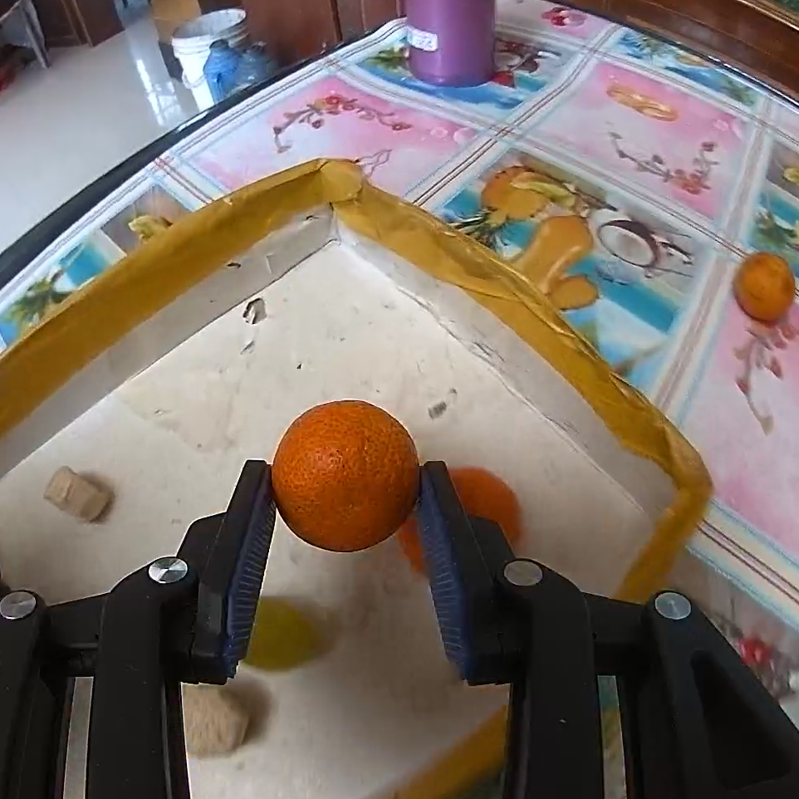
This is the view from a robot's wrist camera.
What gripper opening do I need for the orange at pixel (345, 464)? roughly 33 millimetres
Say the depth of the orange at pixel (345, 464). roughly 107 millimetres
